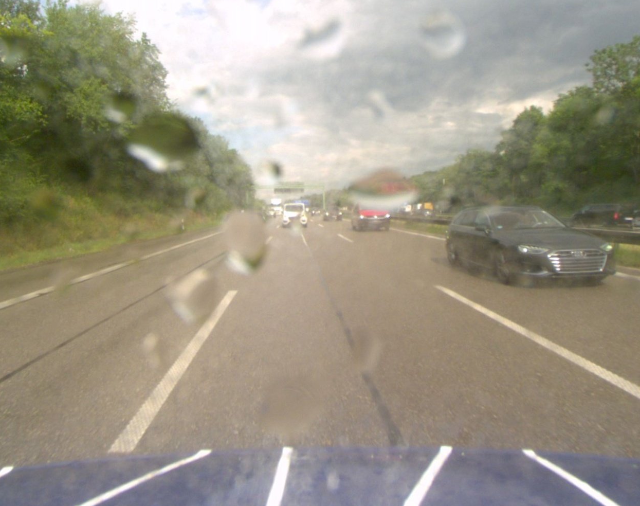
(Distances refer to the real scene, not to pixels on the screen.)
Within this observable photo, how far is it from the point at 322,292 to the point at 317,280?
1579 millimetres

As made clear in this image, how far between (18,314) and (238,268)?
617cm

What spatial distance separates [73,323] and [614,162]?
62821 millimetres

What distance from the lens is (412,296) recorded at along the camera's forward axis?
864cm

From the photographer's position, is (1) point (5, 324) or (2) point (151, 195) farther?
(2) point (151, 195)

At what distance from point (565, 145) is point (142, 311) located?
60.0m

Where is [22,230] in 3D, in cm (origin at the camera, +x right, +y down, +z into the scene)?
(-1265, -95, 1885)

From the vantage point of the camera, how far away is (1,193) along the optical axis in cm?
1896

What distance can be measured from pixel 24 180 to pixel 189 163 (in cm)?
3347

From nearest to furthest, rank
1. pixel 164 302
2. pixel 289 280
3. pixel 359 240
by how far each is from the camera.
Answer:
pixel 164 302 → pixel 289 280 → pixel 359 240

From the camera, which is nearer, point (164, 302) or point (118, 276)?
point (164, 302)

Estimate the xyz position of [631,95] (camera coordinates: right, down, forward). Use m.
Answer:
(35.98, -18.55, 56.08)

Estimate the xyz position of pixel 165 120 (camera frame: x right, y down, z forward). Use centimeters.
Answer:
(-1484, -1250, 4221)

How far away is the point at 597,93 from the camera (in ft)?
174

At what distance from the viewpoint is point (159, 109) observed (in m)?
40.9

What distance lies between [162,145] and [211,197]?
1024 inches

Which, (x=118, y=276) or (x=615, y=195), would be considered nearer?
(x=118, y=276)

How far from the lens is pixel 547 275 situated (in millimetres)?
10414

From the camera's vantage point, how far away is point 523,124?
81088 millimetres

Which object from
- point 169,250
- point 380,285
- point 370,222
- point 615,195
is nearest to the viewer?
point 380,285

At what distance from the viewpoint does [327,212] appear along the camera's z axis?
5490 centimetres

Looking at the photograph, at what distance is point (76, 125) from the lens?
3035 cm

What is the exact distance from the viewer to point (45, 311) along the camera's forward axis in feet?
26.0
